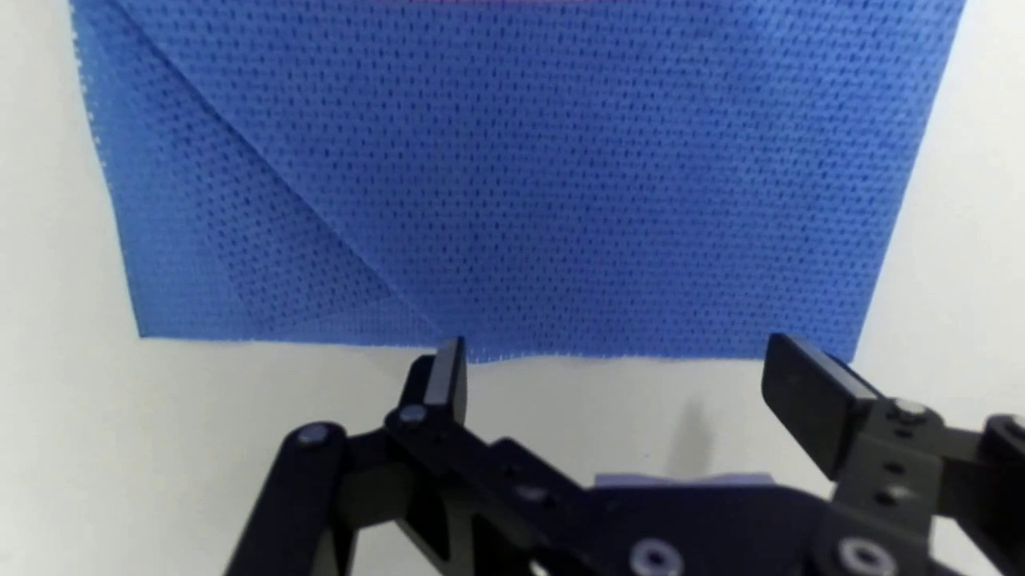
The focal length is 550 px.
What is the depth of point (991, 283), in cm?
19.0
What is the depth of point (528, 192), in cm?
16.6
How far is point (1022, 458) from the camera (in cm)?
9.9
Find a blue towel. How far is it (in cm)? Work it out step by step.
Pixel: (592, 178)
Edge pixels: (107, 180), (906, 180)
Span in the image = 906 - 107 = 799 px
Physical span ≈ 24.2 cm
Depth = focal length * physical span / span in the image = 550 * 24.2 / 799 = 16.7 cm
